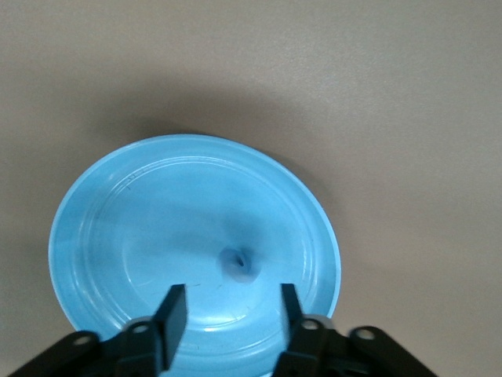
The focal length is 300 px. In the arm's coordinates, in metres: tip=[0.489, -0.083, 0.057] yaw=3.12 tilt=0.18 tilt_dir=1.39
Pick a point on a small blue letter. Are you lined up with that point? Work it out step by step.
Small blue letter: at (238, 263)
Going straight down, the gripper lands at: (239, 250)
Error right in the image ≈ -0.001 m
Error up in the image ≈ -0.011 m
Image right, in the arm's axes = (cos(yaw), sin(yaw)) = (cos(3.12), sin(3.12)) = (-1.000, 0.022)
Image up, in the arm's axes = (-sin(yaw), cos(yaw)) = (-0.022, -1.000)
Move = error right * image right + error up * image up = -0.001 * (-1.000, 0.022) + (-0.011) * (-0.022, -1.000) = (0.001, 0.011) m
New position = tip + move = (0.489, -0.083) + (0.001, 0.011) = (0.490, -0.072) m
Length of the move = sqrt(0.001^2 + 0.011^2) = 0.011 m
Lined up (within 0.02 m)? 0.011 < 0.02, so yes
